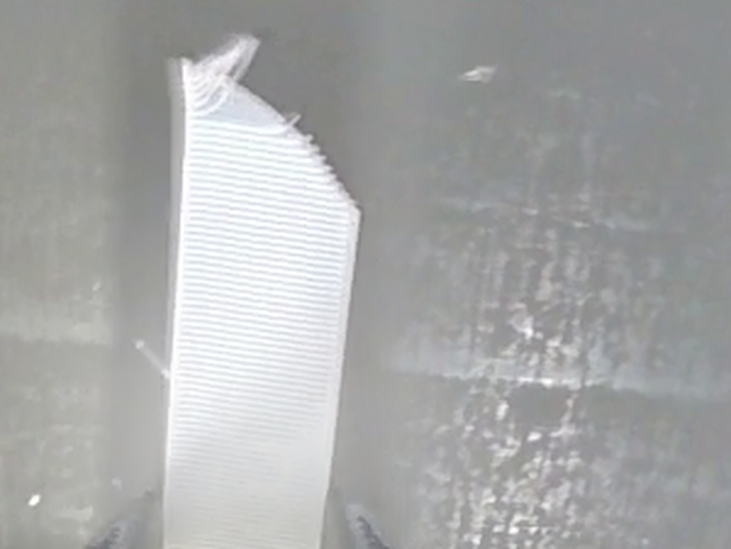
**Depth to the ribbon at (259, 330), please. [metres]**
About 0.141 metres

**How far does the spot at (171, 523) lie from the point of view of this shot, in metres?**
About 0.146 metres

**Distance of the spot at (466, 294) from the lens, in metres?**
About 0.142 metres

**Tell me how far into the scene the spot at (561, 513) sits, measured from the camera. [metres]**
About 0.151 metres

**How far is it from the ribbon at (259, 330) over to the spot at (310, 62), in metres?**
About 0.039 metres

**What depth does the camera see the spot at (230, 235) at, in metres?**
About 0.138 metres

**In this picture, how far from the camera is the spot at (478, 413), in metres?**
About 0.146 metres

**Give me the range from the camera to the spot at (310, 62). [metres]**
About 0.134 metres

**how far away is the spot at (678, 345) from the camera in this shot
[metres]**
About 0.146 metres

